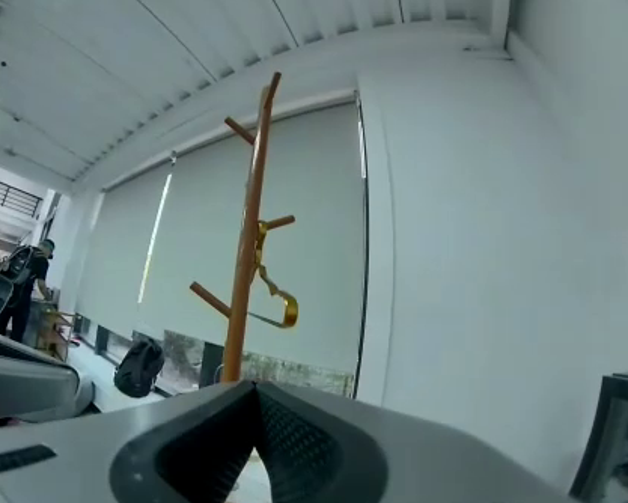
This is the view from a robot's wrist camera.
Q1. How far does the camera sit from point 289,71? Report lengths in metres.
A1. 1.33

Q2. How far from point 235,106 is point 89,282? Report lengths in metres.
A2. 2.59

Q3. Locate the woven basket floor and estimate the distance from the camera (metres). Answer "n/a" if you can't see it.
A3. n/a

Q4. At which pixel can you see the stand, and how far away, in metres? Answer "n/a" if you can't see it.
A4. 249,238, 0.42 metres

